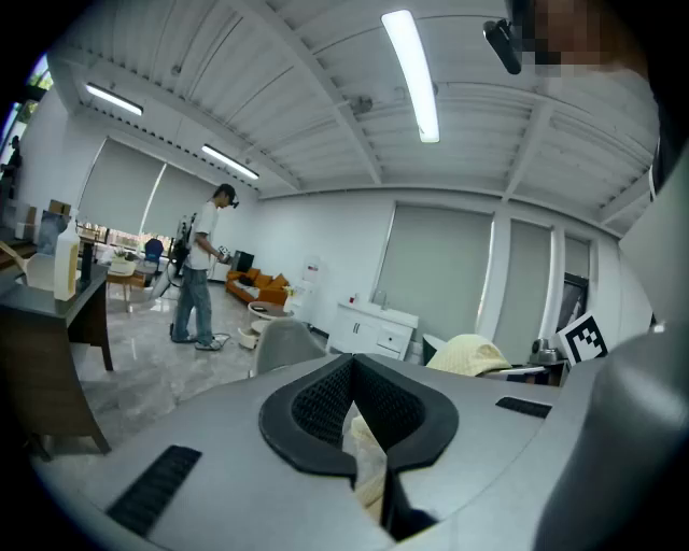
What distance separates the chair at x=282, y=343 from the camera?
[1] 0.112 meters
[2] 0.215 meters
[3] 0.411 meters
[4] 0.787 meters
4
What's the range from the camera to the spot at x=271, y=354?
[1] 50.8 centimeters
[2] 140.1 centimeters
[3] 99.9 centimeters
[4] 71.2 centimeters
4
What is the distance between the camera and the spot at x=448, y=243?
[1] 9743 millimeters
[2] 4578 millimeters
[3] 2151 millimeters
3
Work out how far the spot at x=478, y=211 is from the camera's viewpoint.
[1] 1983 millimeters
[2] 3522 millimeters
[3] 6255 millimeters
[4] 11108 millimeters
1
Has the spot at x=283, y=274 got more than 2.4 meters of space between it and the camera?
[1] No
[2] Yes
2
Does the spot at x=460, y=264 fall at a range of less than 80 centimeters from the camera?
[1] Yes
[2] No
2
